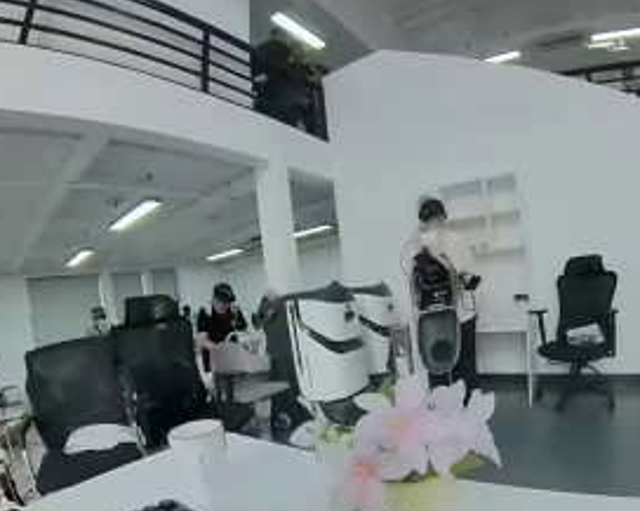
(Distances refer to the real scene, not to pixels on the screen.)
Please estimate how far the spot at column 580, row 191 lies from the spot at column 241, row 74. Roughly 3.11 metres in a straight line.
How far apart, point to point, are the spot at column 535, row 116 and the spot at column 469, row 201? Approximately 0.91 metres.
Which one is more distant from the lens: the spot at column 241, row 74 or the spot at column 603, row 373? My answer is the spot at column 241, row 74.
Between the spot at column 603, row 373 and the spot at column 104, row 85, how far is it? approx 4.15 metres
From the viewpoint of this shot, is the spot at column 142, row 288 under 3 metres away? No.
From where the camera sits, does the spot at column 104, row 85 lie nearer than the spot at column 535, row 116? Yes.
I'd like to know which is nearer the camera: the spot at column 580, row 191 or the spot at column 469, row 201. The spot at column 580, row 191 is closest.
